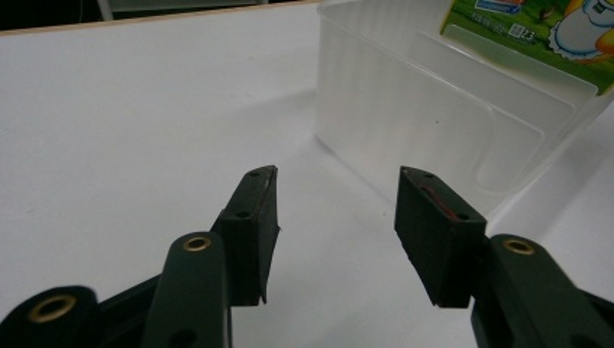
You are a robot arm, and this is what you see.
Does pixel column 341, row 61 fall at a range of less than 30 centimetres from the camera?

yes

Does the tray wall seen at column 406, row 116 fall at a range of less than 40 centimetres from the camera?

yes

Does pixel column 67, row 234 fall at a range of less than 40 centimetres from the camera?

yes

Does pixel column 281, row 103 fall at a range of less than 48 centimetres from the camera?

yes

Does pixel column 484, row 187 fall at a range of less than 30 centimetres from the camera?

yes

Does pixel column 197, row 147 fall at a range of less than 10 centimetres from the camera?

no

